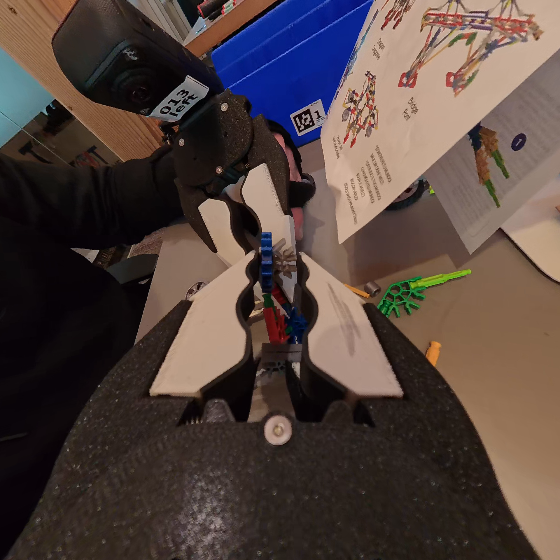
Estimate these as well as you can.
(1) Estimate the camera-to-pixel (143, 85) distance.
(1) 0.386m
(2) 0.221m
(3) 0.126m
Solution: 3
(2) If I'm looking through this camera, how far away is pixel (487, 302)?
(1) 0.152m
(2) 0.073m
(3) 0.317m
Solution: 1
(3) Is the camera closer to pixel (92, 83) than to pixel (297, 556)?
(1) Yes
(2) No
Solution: 2
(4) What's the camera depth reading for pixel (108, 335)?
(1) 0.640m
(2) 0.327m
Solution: 2
